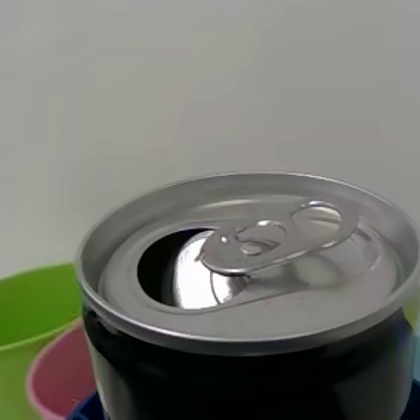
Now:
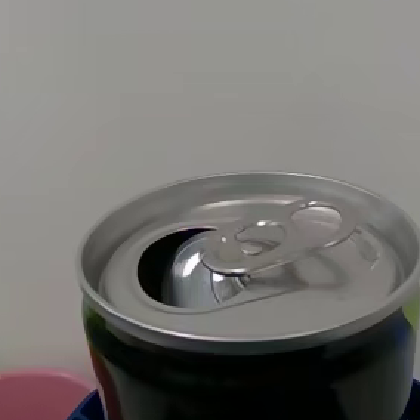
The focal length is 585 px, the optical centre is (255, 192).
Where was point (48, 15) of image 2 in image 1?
[255, 63]
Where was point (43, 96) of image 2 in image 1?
[244, 111]
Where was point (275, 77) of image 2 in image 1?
[391, 108]
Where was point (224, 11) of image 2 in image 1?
[364, 68]
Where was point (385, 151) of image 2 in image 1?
out of view
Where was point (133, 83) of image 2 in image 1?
[304, 106]
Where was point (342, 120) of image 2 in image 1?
out of view
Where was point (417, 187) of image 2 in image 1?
out of view
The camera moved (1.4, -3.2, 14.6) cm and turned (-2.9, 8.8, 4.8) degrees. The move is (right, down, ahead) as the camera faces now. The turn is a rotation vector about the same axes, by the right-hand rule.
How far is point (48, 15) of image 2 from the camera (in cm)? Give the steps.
Same point in image 1: (255, 63)
Lens distortion: small
Corrected for the turn = (255, 63) rotated by (2.9, -8.8, -4.8) degrees = (152, 34)
Parallax in x = 152 − 48 = 104 px
Pixels from centre = 152 − 255 = -103 px
Depth = (focal length × move right − pixels from centre × move ahead) / parallax = (585 × 1.4 − (-103) × 14.6) / 104 = (819 − (-1503.8)) / 104 = 2322.8 / 104 = 22.3 cm
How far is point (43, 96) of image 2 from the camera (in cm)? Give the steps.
Same point in image 1: (244, 111)
Lens distortion: small
Corrected for the turn = (244, 111) rotated by (2.9, -8.8, -4.8) degrees = (145, 84)
Parallax in x = 145 − 43 = 102 px
Pixels from centre = 145 − 255 = -110 px
Depth = (focal length × move right − pixels from centre × move ahead) / parallax = (585 × 1.4 − (-110) × 14.6) / 102 = (819 − (-1606)) / 102 = 2425 / 102 = 23.8 cm
